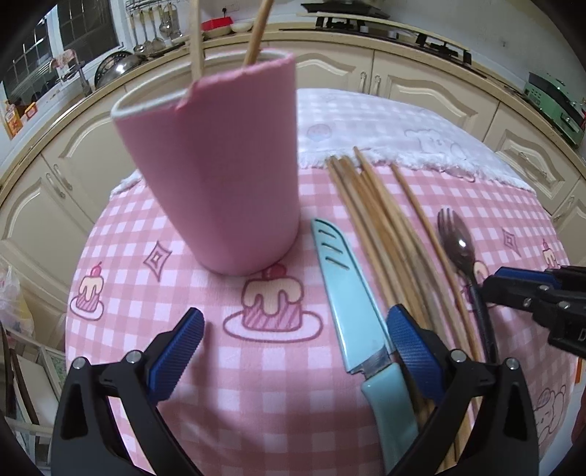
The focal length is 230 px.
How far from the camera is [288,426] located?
0.286 feet

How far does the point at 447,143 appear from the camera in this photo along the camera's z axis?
214 millimetres

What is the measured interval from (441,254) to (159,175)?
0.550 feet

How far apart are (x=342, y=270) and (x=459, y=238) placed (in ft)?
0.294

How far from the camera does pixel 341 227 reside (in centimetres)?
15.3

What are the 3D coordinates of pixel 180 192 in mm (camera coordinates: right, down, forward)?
(-43, -20, 75)

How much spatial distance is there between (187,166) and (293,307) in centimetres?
9.2

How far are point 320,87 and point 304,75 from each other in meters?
0.077

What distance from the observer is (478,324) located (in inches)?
4.24

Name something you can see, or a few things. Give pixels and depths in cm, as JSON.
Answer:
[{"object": "pink cup", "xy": [220, 176], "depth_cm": 7.3}, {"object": "light blue knife", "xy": [348, 293], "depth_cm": 12.3}]

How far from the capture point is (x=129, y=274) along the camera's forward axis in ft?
0.445

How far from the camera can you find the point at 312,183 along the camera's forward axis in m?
0.177

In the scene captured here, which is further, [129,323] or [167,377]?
[129,323]

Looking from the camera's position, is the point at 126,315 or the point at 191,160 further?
the point at 126,315

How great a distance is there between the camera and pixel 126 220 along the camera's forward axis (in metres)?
0.165

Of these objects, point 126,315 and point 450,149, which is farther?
point 450,149

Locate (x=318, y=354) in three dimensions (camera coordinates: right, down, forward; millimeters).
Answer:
(12, 58, 109)

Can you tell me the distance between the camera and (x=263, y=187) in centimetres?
9.1
